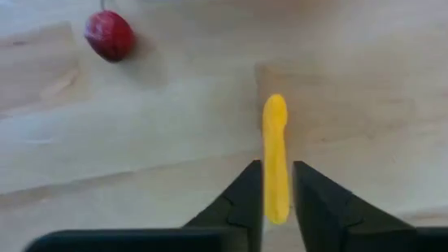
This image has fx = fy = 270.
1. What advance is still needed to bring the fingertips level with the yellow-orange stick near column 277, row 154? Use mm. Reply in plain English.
The along-axis distance from the fingertips to the yellow-orange stick near column 277, row 154 works out to 24 mm.
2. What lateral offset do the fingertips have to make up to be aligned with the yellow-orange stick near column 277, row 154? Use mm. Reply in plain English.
Relative to the jaws, the side-to-side position of the yellow-orange stick near column 277, row 154 is 2 mm to the left.
